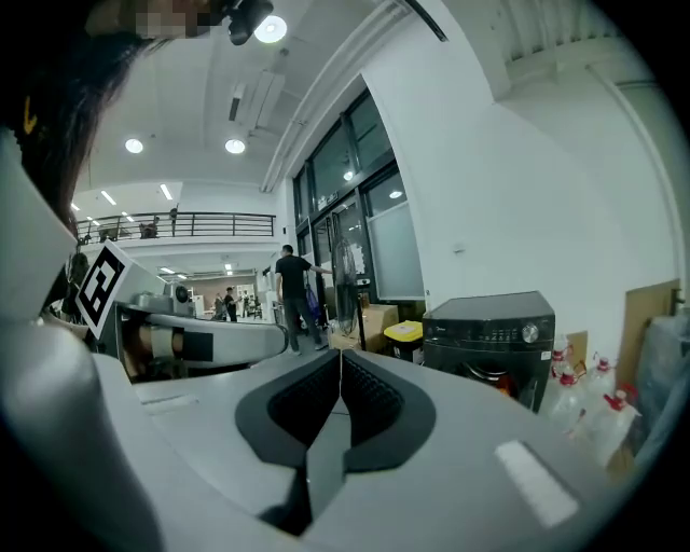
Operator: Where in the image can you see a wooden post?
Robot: No wooden post visible.
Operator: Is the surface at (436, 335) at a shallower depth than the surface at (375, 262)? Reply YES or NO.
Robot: YES.
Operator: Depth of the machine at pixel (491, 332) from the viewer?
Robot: 1.6 ft.
